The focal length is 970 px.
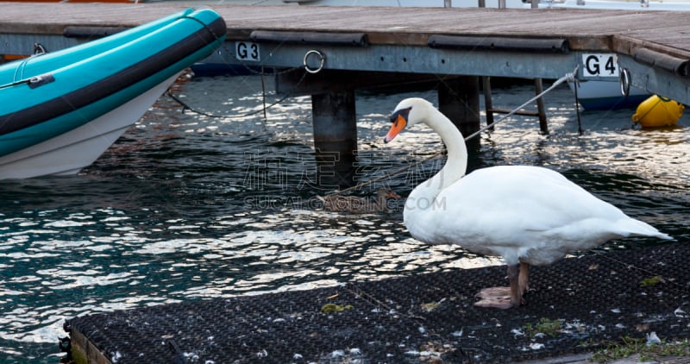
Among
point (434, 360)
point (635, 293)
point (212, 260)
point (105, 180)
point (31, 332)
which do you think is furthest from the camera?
point (105, 180)

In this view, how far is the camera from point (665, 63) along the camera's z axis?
672 cm

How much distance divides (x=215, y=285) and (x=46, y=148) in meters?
4.28

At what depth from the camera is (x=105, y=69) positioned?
10.2m

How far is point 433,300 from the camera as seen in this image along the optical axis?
17.4 feet

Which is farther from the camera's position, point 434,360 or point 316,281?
point 316,281

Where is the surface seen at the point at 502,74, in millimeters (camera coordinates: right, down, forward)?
(1463, -998, 8984)

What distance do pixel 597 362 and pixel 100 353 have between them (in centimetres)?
236

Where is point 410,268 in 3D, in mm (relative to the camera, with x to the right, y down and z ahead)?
(505, 672, 7496)

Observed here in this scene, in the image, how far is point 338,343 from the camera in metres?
4.63

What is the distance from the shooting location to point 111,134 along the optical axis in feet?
36.2

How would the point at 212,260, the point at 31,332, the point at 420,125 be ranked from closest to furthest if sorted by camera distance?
1. the point at 31,332
2. the point at 212,260
3. the point at 420,125

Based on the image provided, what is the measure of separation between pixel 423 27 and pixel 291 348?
6.06m

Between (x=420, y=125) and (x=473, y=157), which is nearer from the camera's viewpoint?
(x=473, y=157)

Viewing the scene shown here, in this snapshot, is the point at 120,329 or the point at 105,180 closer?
the point at 120,329

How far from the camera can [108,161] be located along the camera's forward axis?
11984mm

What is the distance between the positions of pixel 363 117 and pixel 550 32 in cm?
613

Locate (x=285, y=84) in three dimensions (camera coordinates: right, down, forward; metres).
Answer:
(-0.68, -1.11, 10.97)

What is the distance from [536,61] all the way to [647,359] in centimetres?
496

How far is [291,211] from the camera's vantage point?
30.4ft

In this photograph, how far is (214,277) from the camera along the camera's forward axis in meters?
7.40

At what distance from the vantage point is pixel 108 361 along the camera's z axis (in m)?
4.64

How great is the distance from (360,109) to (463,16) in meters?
4.53
